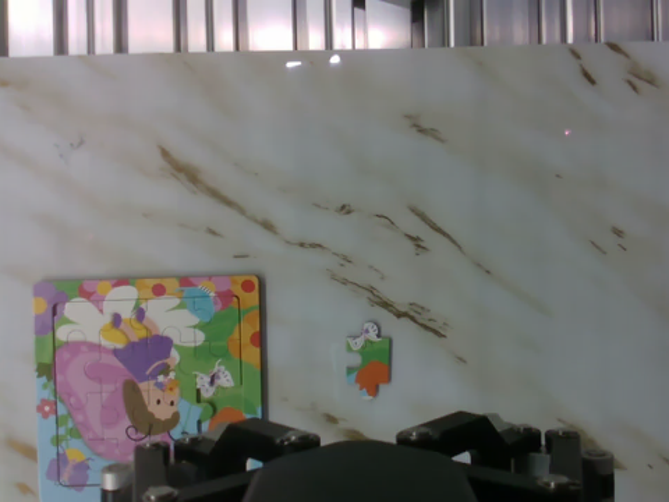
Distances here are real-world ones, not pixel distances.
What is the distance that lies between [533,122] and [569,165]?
0.125 ft

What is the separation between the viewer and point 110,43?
0.431 m

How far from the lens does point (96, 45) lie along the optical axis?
43.1 cm

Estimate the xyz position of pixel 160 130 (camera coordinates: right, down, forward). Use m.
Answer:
(-0.115, -0.080, 0.427)

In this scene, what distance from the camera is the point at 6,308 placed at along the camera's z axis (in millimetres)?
432

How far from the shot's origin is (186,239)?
0.427 m

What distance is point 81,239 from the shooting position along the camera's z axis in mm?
430

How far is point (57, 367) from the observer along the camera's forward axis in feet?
1.401

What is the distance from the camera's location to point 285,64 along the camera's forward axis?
42.4 centimetres

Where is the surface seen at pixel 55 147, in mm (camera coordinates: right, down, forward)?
(-185, -69, 430)

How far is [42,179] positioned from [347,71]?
0.704 ft

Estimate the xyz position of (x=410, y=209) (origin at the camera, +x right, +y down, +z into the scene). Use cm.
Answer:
(5.1, -2.8, 42.1)

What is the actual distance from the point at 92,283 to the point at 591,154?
0.343 metres

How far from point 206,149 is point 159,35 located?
0.272ft

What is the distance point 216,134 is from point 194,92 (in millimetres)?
31

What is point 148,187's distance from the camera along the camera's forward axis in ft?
1.404

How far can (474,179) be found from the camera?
420 millimetres

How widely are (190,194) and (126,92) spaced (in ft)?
0.261
